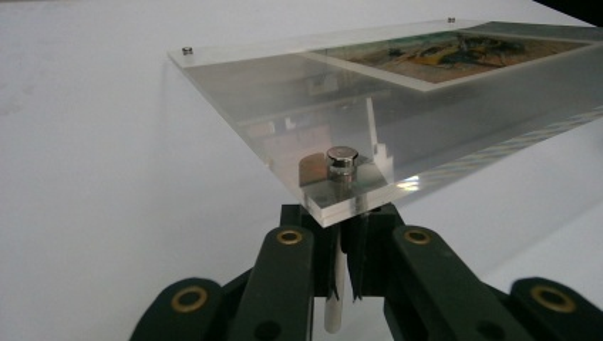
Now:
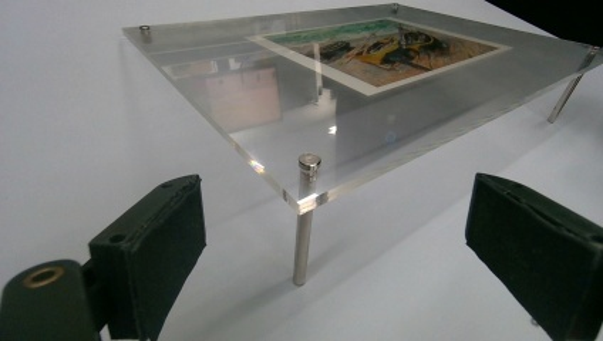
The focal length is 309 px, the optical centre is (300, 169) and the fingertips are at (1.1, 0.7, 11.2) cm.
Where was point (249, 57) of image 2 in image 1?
[287, 67]
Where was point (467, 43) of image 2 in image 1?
[546, 42]
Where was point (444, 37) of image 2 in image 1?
[515, 40]
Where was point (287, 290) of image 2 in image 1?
out of view
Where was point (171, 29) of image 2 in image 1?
[214, 50]
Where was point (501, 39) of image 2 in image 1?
[592, 37]
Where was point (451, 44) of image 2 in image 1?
[526, 45]
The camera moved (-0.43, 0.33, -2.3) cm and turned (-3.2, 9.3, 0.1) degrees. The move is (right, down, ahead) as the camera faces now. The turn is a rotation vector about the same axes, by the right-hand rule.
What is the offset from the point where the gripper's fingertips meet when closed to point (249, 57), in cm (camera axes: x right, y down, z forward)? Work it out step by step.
In image 1: (287, 67)
Lens distortion: small
Without the rotation = (287, 67) rotated by (3.2, -9.3, -0.1) degrees = (235, 45)
Parallax in x = 235 - 249 = -14 px
Pixels from centre = 235 - 300 = -65 px
Depth = (focal length × move right - pixels from centre × move ahead) / parallax = (309 × (-0.43) - (-65) × (-2.3)) / (-14) = (-132.87 - 149.5) / (-14) = -282.37 / (-14) = 20.2 cm
Right of the camera = (x - centre x) × depth / focal length = (249 - 300) × 20.2 / 309 = -3.3 cm
Down from the camera = (y - centre y) × depth / focal length = (57 - 169) × 20.2 / 309 = -7.3 cm
From the fingertips = (right, down, depth) - fingertips = (-3.3, -7.3, 20.2) - (1.1, 0.7, 11.2) = (-4.4, -8.0, 9.0) cm
Between the fingers? no
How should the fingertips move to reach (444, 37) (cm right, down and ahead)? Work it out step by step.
In image 1: (515, 40)
Lens distortion: small
Without the rotation = (515, 40) rotated by (3.2, -9.3, -0.1) degrees = (451, 32)
Parallax in x = 451 - 444 = 7 px, too small to triangulate
Depth ≈ 26.7 cm
Right of the camera ≈ 12.6 cm
Down from the camera ≈ -11.6 cm
From the fingertips = (right, down, depth) - fingertips = (12.6, -11.6, 26.7) - (1.1, 0.7, 11.2) = (11.5, -12.3, 15.5) cm
Between the fingers? no
